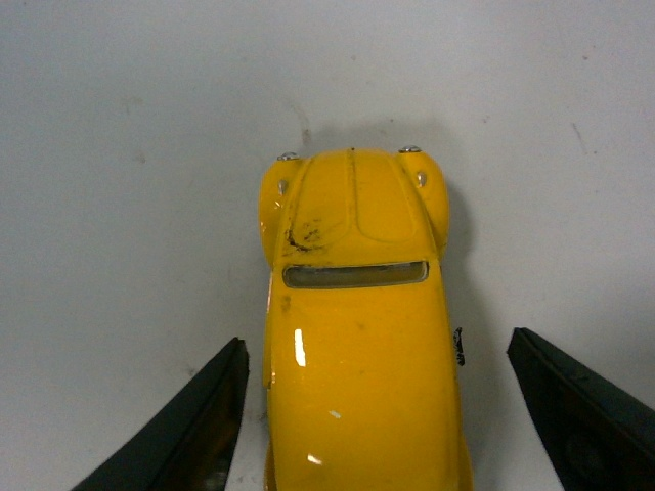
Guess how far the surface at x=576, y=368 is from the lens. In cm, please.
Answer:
7.9
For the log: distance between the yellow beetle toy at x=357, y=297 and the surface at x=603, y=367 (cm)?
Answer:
8.1
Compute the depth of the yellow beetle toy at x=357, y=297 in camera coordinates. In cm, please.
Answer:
8.4
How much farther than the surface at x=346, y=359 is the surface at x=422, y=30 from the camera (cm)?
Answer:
5.6
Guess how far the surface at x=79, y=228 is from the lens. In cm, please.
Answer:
12.0
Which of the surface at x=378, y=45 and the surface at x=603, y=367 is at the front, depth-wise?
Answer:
surface at x=603, y=367
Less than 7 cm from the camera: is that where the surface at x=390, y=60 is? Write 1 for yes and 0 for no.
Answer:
0
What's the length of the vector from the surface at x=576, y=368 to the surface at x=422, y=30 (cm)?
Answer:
11.4
